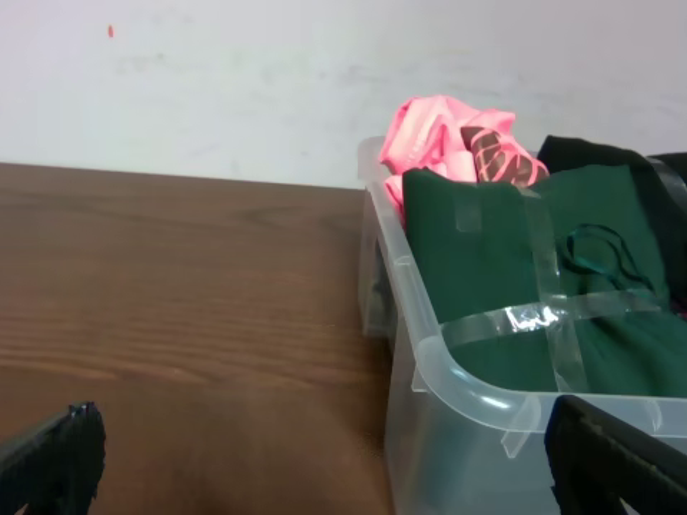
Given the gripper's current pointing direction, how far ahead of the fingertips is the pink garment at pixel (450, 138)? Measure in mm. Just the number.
255

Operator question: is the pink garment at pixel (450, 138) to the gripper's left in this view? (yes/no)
no

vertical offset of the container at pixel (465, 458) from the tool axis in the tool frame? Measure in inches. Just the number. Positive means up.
-2.9

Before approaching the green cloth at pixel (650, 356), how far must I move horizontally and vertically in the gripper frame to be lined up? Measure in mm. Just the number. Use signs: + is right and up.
[142, -50]

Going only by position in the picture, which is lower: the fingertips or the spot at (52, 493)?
the spot at (52, 493)

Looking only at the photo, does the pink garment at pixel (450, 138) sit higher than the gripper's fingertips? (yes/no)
yes

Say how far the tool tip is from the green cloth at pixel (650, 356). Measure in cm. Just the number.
17.3

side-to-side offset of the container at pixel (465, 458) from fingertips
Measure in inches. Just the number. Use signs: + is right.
2.3

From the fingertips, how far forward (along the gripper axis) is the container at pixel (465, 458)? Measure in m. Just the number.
0.055

